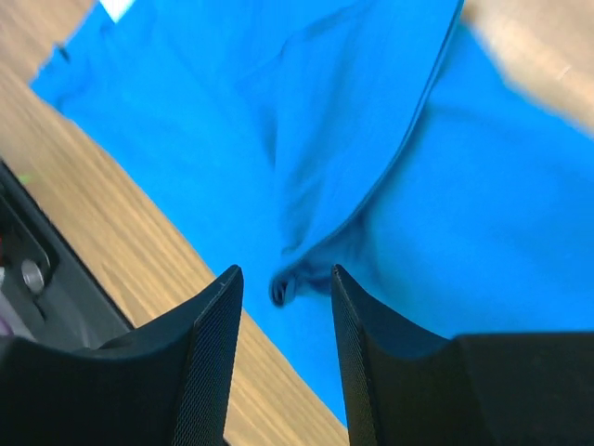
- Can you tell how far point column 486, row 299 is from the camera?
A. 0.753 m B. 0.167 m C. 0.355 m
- B.
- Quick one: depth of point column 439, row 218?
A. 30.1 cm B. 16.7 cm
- B.
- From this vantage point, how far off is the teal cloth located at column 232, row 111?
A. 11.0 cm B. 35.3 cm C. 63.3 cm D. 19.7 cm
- D.
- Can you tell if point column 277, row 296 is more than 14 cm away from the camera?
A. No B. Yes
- B.
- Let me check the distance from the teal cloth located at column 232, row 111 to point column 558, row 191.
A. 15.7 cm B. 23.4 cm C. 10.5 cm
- A.
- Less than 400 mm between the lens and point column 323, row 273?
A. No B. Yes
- B.
